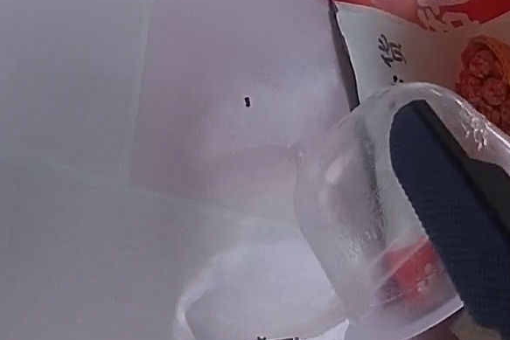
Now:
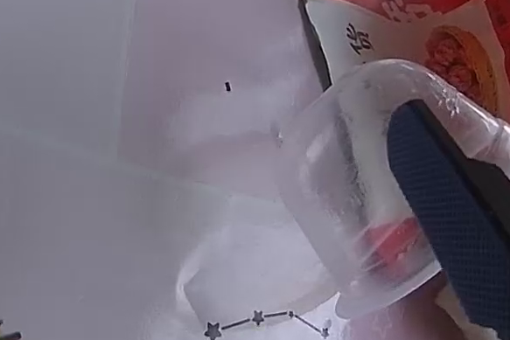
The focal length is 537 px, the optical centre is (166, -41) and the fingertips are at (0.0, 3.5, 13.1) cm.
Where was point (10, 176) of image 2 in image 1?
[10, 193]
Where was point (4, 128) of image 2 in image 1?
[6, 141]
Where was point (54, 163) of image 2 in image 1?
[57, 180]
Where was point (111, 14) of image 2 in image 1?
[126, 25]
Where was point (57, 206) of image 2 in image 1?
[57, 226]
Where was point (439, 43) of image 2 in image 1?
[475, 54]
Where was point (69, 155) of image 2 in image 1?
[73, 172]
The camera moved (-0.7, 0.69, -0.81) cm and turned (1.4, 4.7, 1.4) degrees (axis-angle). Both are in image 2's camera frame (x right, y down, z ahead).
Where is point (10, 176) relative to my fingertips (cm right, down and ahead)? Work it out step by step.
Same point in image 1: (10, 193)
Lens distortion: large, but it has little effect on this depth
Without the rotation = (10, 193) rotated by (-1.4, -4.7, -1.4) degrees = (-35, 220)
Disparity in x = -35 − 10 = -45 px
Pixels from centre = -35 − 166 = -201 px
Depth = (focal length × move right − pixels from centre × move ahead) / disparity = (537 × (-0.7) − (-201) × (-0.81)) / (-45) = (-375.9 − 162.81) / (-45) = -538.71 / (-45) = 12.0 cm
Right of the camera ≈ -3.8 cm
Down from the camera ≈ 5.3 cm
From the fingertips = (right, down, depth) − fingertips = (-3.8, 5.3, 12.0) − (0.0, 3.5, 13.1) = (-3.8, 1.8, -1.1) cm
Between the fingers? maybe
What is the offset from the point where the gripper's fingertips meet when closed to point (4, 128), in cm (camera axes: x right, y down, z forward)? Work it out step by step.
Same point in image 1: (6, 141)
Lens distortion: large, but it has little effect on this depth
Without the rotation = (6, 141) rotated by (-1.4, -4.7, -1.4) degrees = (-40, 166)
Disparity in x = -40 − 4 = -44 px
Pixels from centre = -40 − 166 = -206 px
Depth = (focal length × move right − pixels from centre × move ahead) / disparity = (537 × (-0.7) − (-206) × (-0.81)) / (-44) = (-375.9 − 166.86) / (-44) = -542.76 / (-44) = 12.3 cm
Right of the camera ≈ -4.0 cm
Down from the camera ≈ 4.1 cm
From the fingertips = (right, down, depth) − fingertips = (-4.0, 4.1, 12.3) − (0.0, 3.5, 13.1) = (-4.0, 0.6, -0.8) cm
Between the fingers? maybe
